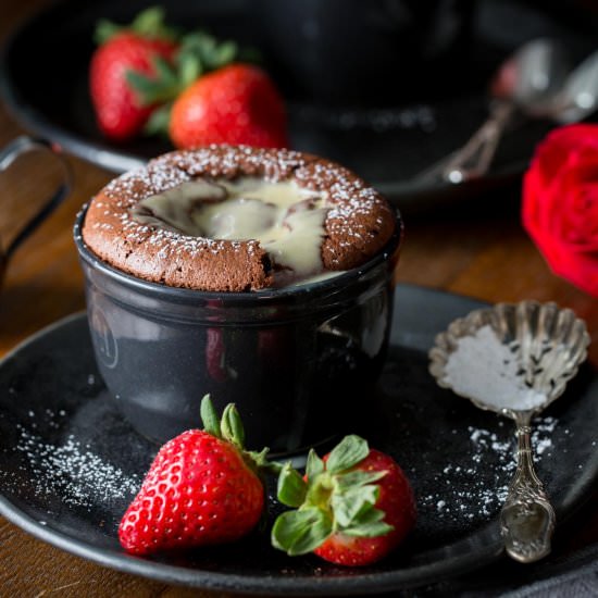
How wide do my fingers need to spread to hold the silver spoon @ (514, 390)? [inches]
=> roughly 1.5 inches
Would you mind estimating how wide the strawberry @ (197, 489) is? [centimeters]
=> Somewhere near 3.0 centimeters.
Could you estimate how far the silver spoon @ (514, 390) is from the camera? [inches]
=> It's 19.2 inches away.
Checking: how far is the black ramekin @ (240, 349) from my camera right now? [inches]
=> Close to 17.2 inches.
